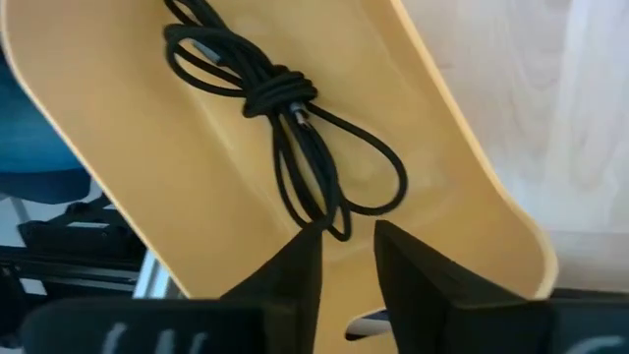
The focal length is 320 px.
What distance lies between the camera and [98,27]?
0.483ft

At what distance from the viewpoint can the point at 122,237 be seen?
0.888 feet

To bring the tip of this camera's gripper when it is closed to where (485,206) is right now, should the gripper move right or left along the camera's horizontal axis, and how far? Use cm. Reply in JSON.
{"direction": "right", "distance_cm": 6.4}

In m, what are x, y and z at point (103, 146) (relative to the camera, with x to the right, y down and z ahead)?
(-0.095, -0.015, 0.143)

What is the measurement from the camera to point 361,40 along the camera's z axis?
16.2cm

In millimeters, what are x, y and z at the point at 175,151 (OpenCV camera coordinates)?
(-75, -14, 171)

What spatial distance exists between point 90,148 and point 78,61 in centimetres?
4.2

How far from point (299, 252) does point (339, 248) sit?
0.119m

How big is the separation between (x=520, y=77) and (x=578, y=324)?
15.1 cm

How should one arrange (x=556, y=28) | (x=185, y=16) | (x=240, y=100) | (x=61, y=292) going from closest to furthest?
(x=556, y=28), (x=185, y=16), (x=240, y=100), (x=61, y=292)

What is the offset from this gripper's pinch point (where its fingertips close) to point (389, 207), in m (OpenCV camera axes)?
(0.031, -0.002, 0.067)

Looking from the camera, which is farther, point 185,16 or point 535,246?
point 185,16

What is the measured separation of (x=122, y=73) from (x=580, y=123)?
0.227 metres

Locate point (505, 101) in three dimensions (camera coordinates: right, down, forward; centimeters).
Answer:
(9.5, -3.8, 15.7)

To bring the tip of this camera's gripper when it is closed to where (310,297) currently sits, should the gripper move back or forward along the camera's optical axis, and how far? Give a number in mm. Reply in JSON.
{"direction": "back", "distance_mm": 37}

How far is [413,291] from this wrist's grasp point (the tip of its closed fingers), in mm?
39

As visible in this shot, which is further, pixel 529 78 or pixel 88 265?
pixel 88 265

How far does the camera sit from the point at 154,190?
153 mm

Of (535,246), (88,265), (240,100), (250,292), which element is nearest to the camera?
(250,292)

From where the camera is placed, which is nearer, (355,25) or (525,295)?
(525,295)

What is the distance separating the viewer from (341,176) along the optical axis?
0.617 feet

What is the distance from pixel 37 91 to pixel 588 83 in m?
0.242

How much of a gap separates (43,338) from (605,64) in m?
0.206

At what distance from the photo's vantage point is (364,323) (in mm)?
149

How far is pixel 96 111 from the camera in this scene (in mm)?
145

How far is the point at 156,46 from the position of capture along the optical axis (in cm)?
17.8

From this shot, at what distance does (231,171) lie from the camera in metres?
0.197
